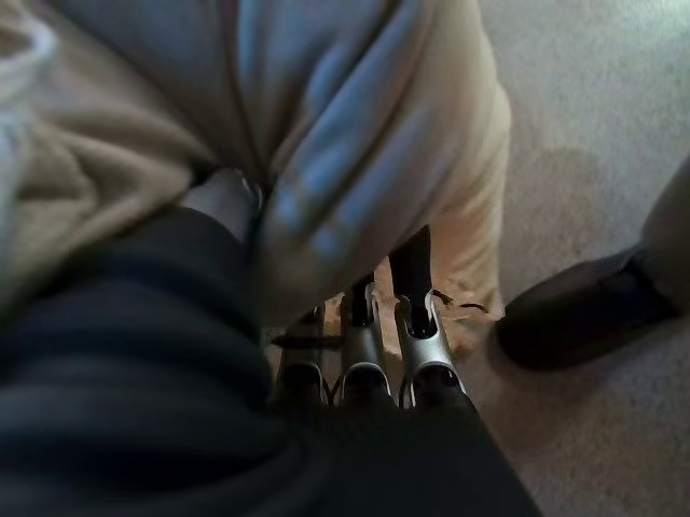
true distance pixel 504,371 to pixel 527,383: 19 millimeters
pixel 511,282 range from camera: 259 millimeters
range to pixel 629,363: 239 millimeters
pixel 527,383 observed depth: 264 millimeters
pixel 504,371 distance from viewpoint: 271 millimeters
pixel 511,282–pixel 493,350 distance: 62 millimeters
